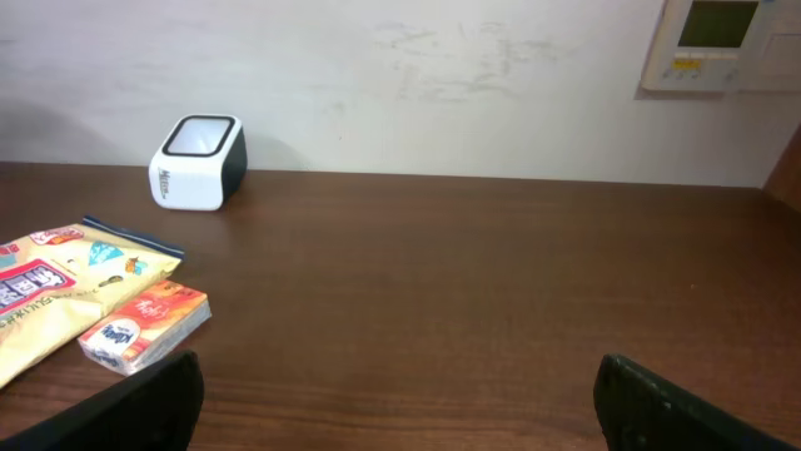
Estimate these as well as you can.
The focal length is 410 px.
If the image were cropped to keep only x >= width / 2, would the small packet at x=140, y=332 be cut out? yes
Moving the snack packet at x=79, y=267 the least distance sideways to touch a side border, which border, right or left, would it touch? left
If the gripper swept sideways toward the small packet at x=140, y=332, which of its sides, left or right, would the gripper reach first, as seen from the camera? right
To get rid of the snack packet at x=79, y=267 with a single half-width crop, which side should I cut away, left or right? left
